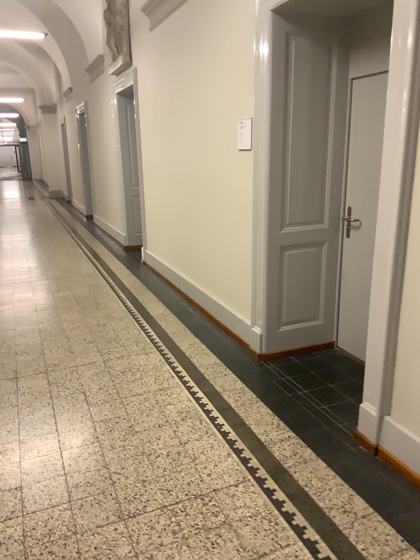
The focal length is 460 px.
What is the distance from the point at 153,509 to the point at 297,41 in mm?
2823

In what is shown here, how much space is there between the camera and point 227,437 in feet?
8.27

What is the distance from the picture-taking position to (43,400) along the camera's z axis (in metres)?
2.93

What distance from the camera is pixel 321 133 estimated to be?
322 cm

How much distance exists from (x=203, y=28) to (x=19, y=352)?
3.04 meters

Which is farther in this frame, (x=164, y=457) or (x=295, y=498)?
(x=164, y=457)

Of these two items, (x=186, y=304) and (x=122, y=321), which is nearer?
(x=122, y=321)

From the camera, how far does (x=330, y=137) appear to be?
3.23 metres

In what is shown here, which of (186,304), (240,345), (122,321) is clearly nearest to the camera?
(240,345)

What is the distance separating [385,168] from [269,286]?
4.64 feet

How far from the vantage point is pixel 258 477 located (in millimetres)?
2209

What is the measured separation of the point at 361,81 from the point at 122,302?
298cm

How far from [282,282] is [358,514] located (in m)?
1.72

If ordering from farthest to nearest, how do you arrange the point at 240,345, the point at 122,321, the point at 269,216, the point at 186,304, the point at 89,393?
the point at 186,304 → the point at 122,321 → the point at 240,345 → the point at 269,216 → the point at 89,393

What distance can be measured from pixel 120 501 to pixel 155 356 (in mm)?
1522

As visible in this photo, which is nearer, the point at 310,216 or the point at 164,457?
the point at 164,457

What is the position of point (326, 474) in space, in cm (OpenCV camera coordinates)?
(56, 96, 221)

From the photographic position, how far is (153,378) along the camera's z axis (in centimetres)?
321

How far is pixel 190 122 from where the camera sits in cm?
438

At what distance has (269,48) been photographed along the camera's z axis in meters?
2.95

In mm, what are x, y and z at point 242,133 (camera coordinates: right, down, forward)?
(248, -1033, 3410)

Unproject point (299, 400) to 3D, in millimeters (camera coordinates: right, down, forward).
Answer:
(565, 788, 2889)

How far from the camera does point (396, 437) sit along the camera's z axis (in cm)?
222
